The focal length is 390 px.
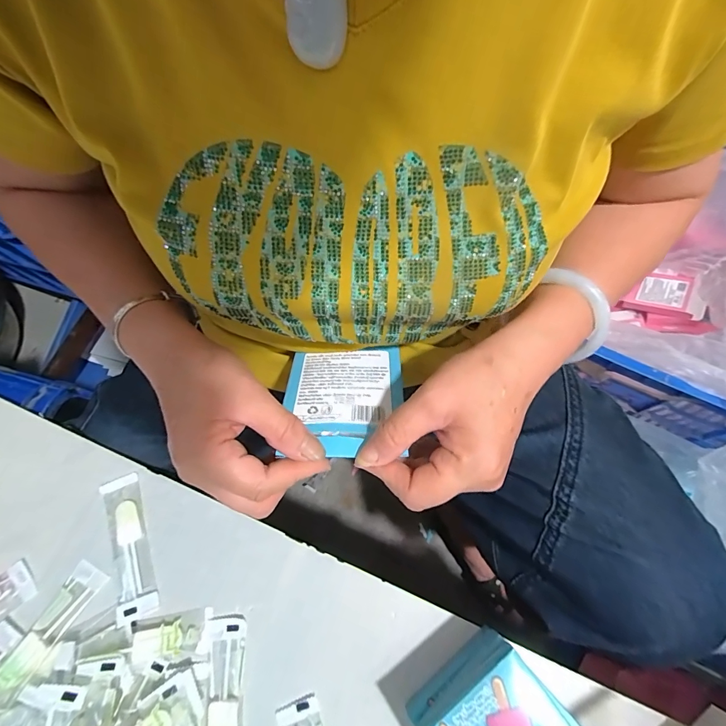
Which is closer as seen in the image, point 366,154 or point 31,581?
point 366,154

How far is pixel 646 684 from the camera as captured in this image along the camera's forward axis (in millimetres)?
501

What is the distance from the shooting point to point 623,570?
270 millimetres

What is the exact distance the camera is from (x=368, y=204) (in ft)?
0.639

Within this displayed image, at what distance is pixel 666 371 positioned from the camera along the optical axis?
20.35 inches

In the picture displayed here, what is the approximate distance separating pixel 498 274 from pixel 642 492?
0.692 feet

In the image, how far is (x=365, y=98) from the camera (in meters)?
0.161

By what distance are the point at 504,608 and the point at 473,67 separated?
733 mm

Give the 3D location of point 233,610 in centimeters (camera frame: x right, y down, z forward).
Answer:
(-10.6, 20.2, 32.3)

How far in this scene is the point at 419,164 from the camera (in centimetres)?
18.5

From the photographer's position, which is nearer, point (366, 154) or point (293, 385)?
point (366, 154)

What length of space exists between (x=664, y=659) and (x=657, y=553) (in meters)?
0.070

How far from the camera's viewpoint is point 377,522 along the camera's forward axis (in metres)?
0.740

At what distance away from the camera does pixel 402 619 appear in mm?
318

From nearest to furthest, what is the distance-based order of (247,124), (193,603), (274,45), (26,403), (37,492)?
(274,45) < (247,124) < (193,603) < (37,492) < (26,403)

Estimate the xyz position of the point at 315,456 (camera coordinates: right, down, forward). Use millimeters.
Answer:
(-28, 56, 236)

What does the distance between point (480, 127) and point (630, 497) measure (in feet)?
0.900

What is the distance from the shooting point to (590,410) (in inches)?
13.33

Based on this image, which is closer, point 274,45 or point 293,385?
point 274,45

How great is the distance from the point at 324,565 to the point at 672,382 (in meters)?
0.495

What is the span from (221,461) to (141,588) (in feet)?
0.663

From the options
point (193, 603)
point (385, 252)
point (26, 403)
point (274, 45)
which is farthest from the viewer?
point (26, 403)

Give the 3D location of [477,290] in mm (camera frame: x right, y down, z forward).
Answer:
(63, -40, 218)
